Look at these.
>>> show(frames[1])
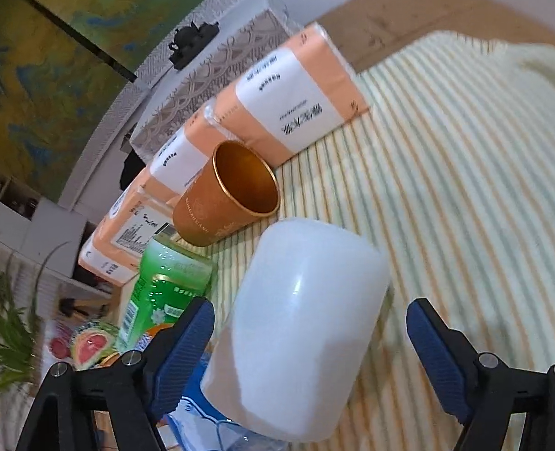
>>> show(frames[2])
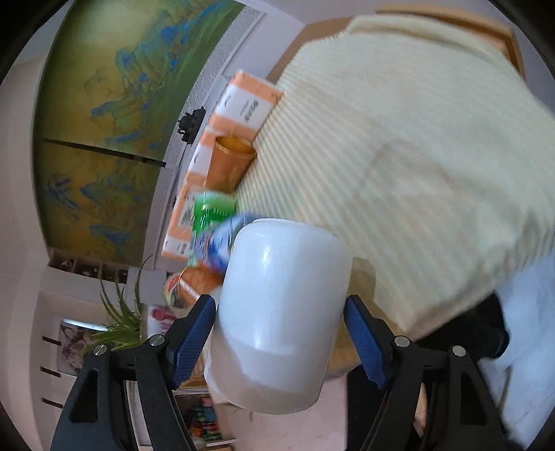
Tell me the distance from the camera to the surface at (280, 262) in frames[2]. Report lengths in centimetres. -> 9.7 centimetres
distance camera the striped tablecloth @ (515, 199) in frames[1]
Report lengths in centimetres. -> 11.8 centimetres
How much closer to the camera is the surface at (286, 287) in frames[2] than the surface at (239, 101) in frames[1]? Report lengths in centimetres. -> 11.3 centimetres
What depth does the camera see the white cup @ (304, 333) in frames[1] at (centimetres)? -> 10.6 centimetres
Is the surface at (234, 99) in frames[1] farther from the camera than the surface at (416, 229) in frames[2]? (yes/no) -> yes
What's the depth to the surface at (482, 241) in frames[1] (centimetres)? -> 12.5 centimetres
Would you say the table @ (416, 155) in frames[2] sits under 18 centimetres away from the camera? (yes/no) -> yes
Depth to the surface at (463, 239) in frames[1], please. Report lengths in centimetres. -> 13.4 centimetres
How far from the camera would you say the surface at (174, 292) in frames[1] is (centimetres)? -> 22.0 centimetres
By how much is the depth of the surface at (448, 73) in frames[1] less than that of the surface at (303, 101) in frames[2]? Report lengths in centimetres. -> 6.2 centimetres
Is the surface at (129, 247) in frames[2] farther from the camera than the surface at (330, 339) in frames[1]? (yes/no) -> yes
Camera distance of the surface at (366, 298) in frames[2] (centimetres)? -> 13.3 centimetres
